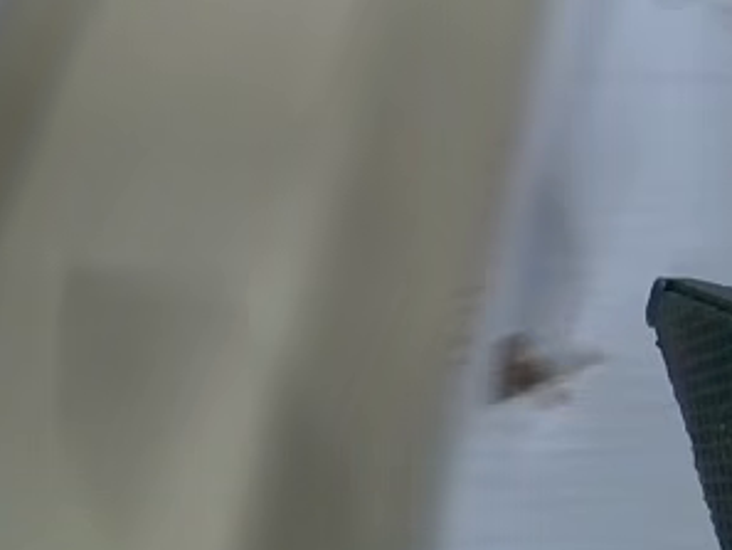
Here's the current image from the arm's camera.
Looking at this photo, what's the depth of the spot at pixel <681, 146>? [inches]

approximately 5.2 in

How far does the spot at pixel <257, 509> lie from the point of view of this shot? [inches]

approximately 4.8 in

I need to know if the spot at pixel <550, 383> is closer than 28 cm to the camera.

yes

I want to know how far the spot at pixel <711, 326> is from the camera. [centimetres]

approximately 9.6 cm

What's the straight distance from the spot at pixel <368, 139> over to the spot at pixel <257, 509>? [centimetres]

approximately 5.0 cm

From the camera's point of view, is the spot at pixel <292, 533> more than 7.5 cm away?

yes

